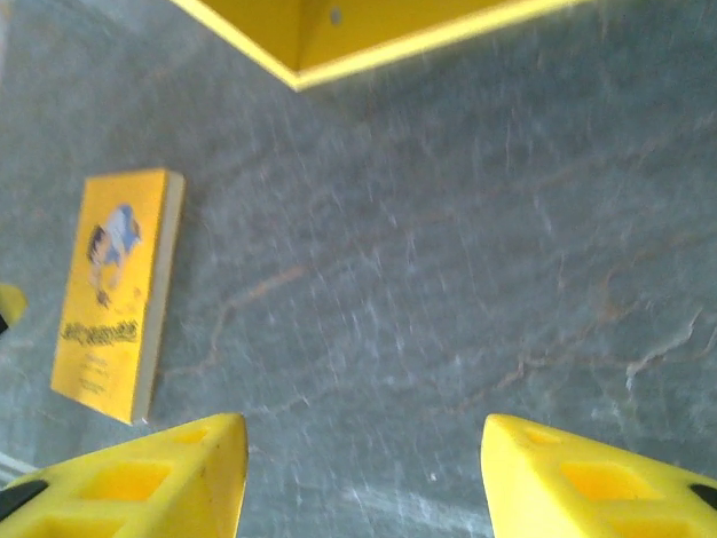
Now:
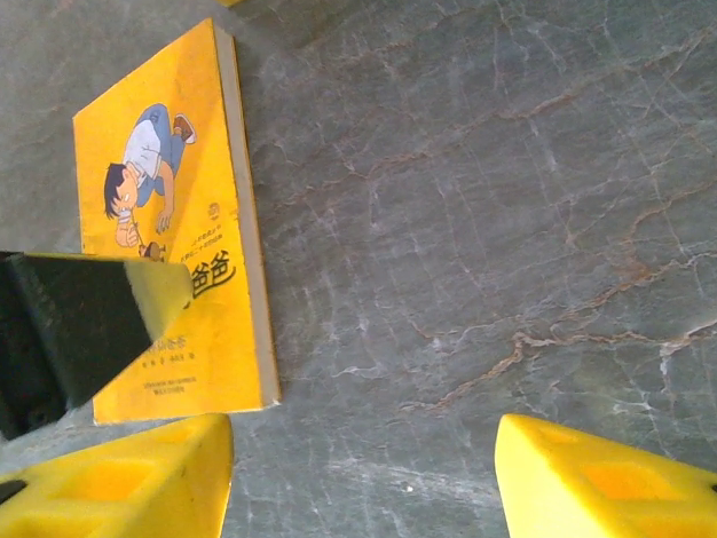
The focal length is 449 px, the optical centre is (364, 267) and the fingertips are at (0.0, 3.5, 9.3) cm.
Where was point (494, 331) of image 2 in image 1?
[502, 352]
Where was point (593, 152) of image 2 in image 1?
[579, 220]
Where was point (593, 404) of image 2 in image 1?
[576, 411]
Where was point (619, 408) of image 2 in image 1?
[595, 414]
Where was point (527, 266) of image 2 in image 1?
[528, 303]
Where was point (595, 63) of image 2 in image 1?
[580, 155]
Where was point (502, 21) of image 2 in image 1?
[513, 119]
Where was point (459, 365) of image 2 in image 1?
[475, 378]
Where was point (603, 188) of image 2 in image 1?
[586, 247]
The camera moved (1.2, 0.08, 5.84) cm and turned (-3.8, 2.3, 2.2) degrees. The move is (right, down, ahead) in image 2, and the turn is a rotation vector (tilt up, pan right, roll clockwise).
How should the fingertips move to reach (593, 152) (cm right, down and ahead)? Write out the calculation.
Match in image 1: (579, 220)
Lens distortion: small
Without the rotation = (579, 220) rotated by (3.8, -2.3, -2.2) degrees = (557, 183)
Disparity in x = 557 − 593 = -36 px
Pixels from centre = 557 − 364 = 193 px
Depth = (focal length × move right − pixels from centre × move ahead) / disparity = (449 × 1.2 − 193 × 5.84) / (-36) = (538.8 − 1127.12) / (-36) = -588.32 / (-36) = 16.3 cm
Right of the camera = (x − centre x) × depth / focal length = (593 − 364) × 16.3 / 449 = 8.3 cm
Down from the camera = (y − centre y) × depth / focal length = (152 − 267) × 16.3 / 449 = -4.2 cm
From the fingertips = (right, down, depth) − fingertips = (8.3, -4.2, 16.3) − (0.0, 3.5, 9.3) = (8.3, -7.7, 7.0) cm
Between the fingers? no
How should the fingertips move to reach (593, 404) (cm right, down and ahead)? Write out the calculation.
Match in image 1: (576, 411)
Lens distortion: small
Without the rotation = (576, 411) rotated by (3.8, -2.3, -2.2) degrees = (555, 369)
Disparity in x = 555 − 593 = -38 px
Pixels from centre = 555 − 364 = 191 px
Depth = (focal length × move right − pixels from centre × move ahead) / disparity = (449 × 1.2 − 191 × 5.84) / (-38) = (538.8 − 1115.44) / (-38) = -576.64 / (-38) = 15.2 cm
Right of the camera = (x − centre x) × depth / focal length = (593 − 364) × 15.2 / 449 = 7.8 cm
Down from the camera = (y − centre y) × depth / focal length = (404 − 267) × 15.2 / 449 = 4.6 cm
From the fingertips = (right, down, depth) − fingertips = (7.8, 4.6, 15.2) − (0.0, 3.5, 9.3) = (7.8, 1.1, 5.9) cm
Between the fingers? no
